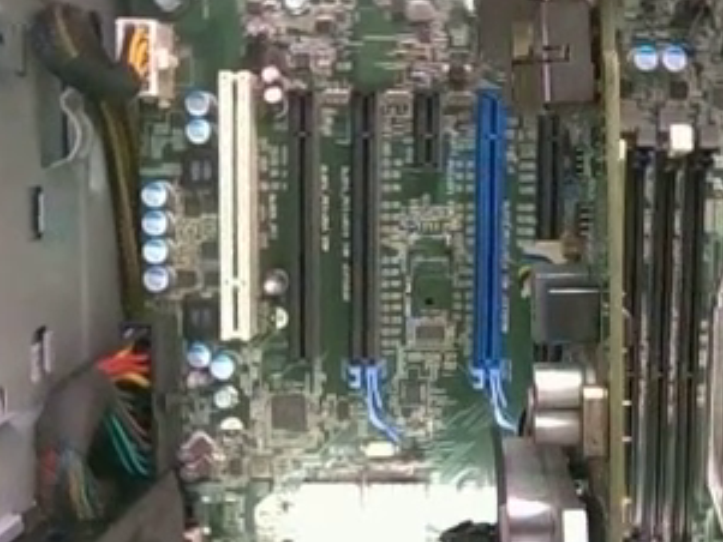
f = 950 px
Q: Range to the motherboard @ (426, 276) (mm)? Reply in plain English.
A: That's 315 millimetres.
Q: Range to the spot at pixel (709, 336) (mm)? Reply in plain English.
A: That's 307 millimetres.
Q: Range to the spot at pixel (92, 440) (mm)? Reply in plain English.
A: That's 275 millimetres.
